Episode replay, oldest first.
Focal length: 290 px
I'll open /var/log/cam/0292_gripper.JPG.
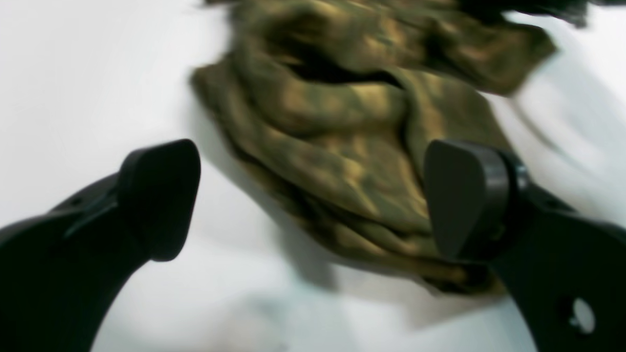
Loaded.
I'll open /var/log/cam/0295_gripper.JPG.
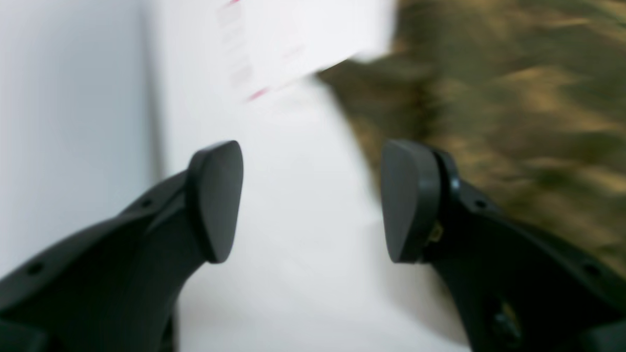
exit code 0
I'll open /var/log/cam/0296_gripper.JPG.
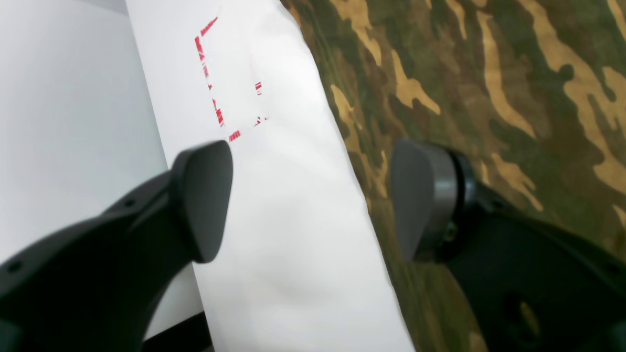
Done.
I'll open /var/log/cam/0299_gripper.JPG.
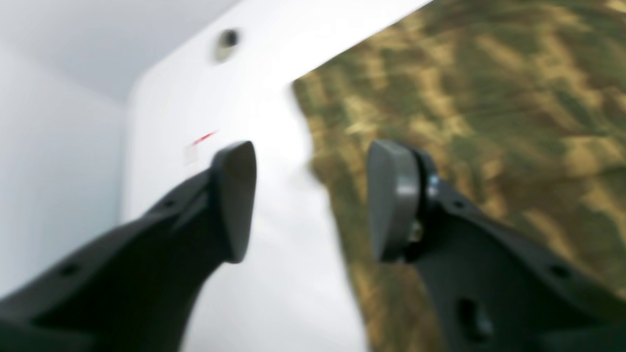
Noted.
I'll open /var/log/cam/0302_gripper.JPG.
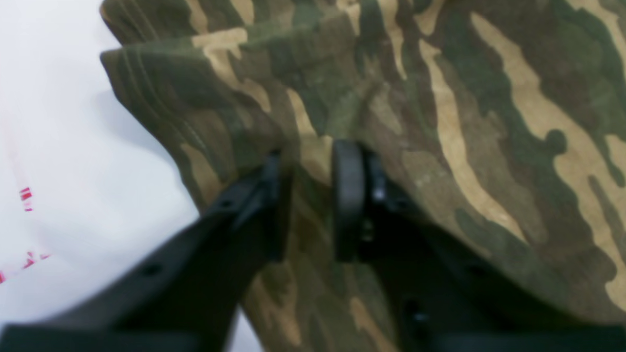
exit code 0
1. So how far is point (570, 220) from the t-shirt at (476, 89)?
Around 6.2 cm
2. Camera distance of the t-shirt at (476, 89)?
Around 11.6 cm
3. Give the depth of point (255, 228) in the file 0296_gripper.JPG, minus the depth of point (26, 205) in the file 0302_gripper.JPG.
17.0 cm
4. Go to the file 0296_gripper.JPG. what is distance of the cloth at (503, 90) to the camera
Around 18.3 cm
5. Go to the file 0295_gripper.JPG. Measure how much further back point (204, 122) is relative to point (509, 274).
Around 32.0 cm
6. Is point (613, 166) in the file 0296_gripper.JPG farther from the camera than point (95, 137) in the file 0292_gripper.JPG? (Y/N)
N
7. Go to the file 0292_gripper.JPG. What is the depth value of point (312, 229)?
Around 18.0 cm
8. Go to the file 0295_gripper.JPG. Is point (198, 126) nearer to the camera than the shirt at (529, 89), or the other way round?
The shirt at (529, 89)
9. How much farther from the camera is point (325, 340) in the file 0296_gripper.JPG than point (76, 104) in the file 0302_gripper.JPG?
12.6 cm
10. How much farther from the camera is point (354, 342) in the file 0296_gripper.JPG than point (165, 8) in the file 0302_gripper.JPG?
12.5 cm
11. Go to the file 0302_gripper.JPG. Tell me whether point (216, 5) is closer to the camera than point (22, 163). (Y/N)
Y
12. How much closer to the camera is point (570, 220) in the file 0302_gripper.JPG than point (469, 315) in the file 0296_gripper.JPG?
9.9 cm
